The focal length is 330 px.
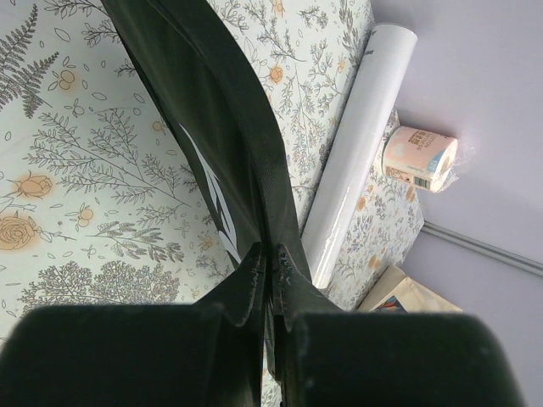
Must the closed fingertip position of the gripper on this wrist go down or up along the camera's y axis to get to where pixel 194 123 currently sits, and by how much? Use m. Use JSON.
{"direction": "up", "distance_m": 0.059}

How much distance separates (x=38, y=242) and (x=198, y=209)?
5.96 inches

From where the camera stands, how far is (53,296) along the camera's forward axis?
28.2cm

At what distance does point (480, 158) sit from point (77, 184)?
0.68 metres

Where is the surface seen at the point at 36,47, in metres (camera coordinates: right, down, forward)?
(-0.157, -0.106, 0.218)

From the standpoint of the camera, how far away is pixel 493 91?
0.49 metres

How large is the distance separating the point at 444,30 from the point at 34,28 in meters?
0.47

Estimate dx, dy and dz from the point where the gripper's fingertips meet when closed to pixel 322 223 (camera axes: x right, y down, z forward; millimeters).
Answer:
(77, 6, 347)

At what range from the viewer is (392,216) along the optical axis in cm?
81.6

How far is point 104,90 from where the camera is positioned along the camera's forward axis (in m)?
0.26

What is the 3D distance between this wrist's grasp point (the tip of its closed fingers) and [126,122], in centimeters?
19.8

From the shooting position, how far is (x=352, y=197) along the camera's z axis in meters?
0.49

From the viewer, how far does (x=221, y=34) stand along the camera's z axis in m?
0.11

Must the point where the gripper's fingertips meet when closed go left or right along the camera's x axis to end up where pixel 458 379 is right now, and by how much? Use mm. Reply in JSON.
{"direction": "right", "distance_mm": 19}

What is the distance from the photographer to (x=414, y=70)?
0.54 m

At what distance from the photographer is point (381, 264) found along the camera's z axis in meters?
0.88

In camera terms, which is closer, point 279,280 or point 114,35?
point 279,280

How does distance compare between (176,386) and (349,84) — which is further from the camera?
(349,84)

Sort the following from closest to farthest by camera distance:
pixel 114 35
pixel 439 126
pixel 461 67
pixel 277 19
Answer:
pixel 114 35, pixel 277 19, pixel 461 67, pixel 439 126

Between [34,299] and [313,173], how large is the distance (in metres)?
0.37

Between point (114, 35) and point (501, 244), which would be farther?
point (501, 244)

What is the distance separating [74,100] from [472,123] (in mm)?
594

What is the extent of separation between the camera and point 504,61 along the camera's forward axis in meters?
0.43

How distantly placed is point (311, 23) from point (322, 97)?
0.10 meters

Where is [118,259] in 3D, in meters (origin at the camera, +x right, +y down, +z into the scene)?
(-0.148, 0.050, 0.315)

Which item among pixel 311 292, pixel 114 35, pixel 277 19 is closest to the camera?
pixel 311 292

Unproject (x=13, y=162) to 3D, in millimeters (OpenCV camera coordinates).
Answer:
(-182, -31, 231)
